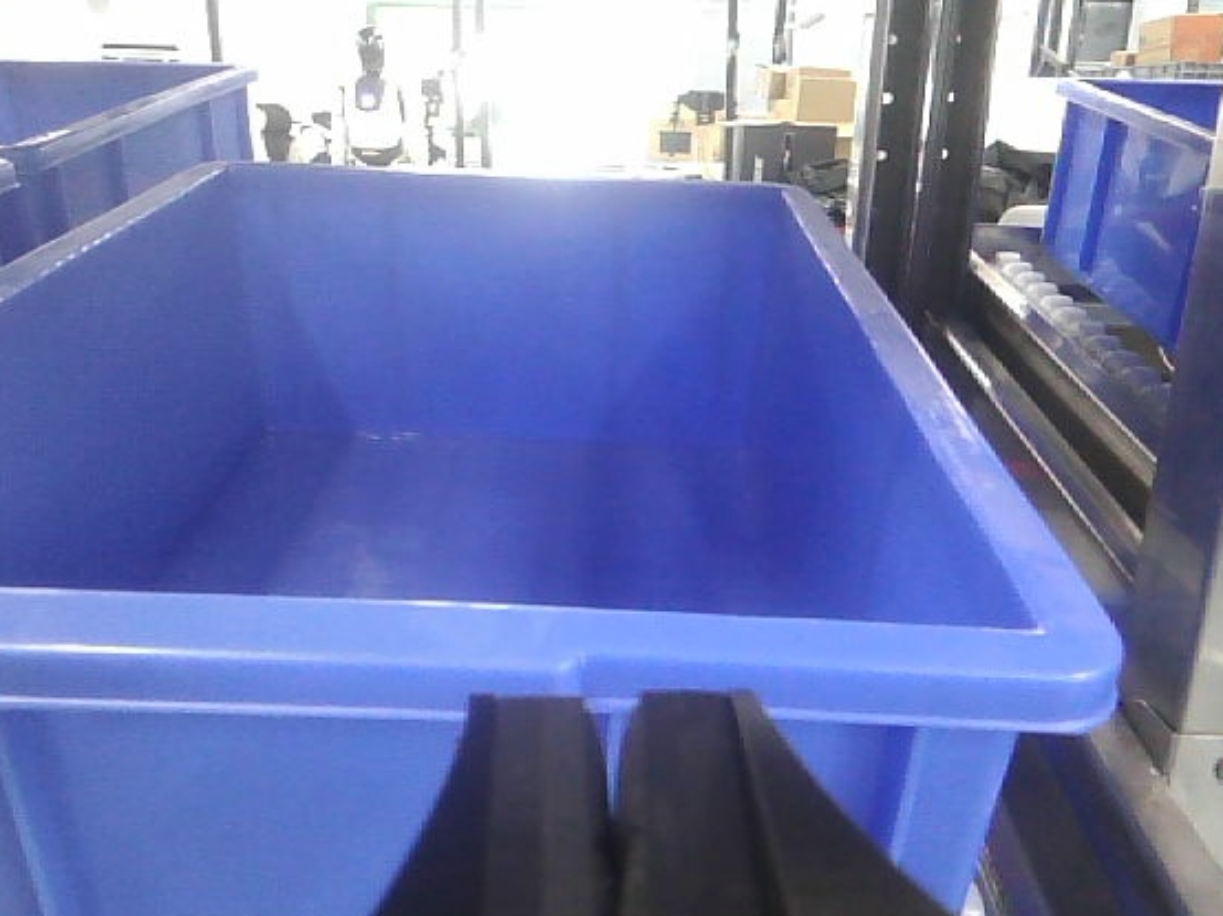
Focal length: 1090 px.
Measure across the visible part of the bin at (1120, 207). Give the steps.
Physical span ≈ 21.1 cm
Edges: (1105, 298), (1142, 83)
Apparent span = √((1142 − 1105)² + (298 − 83)²) = 218 px
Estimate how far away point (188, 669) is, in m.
0.228
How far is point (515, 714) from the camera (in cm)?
11.1
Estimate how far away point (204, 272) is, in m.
0.599
